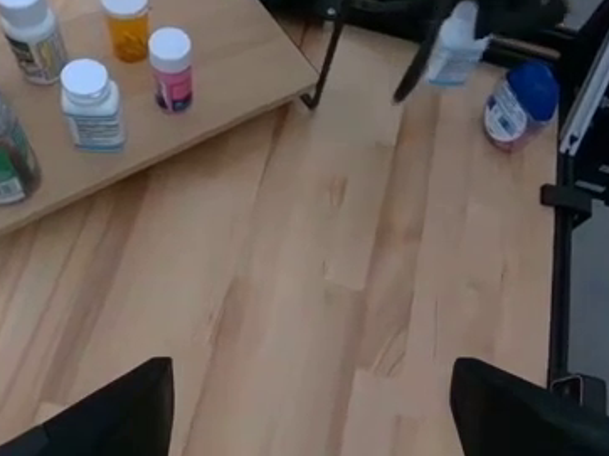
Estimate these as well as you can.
Would pulling the white-capped bottle at column 90, row 88 to the left bring it closer to the centre of the photo?

no

To drag the white-capped bottle at column 90, row 88 toward the middle of the image, which side of it do you hold, right or left?

right

